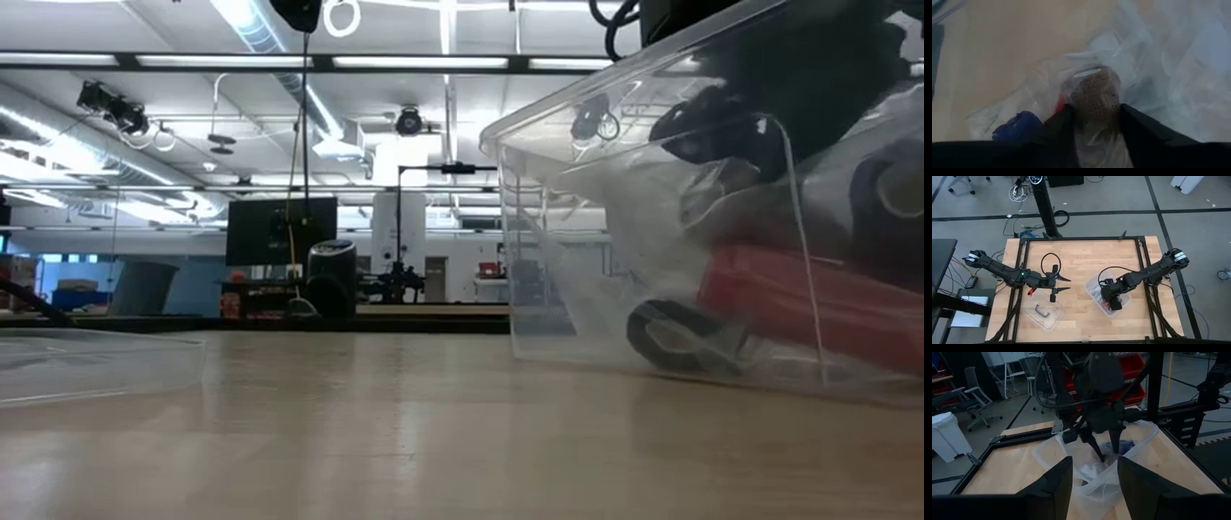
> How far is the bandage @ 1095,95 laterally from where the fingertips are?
0.3 centimetres left
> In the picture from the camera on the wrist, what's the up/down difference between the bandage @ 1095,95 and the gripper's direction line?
1.6 centimetres up
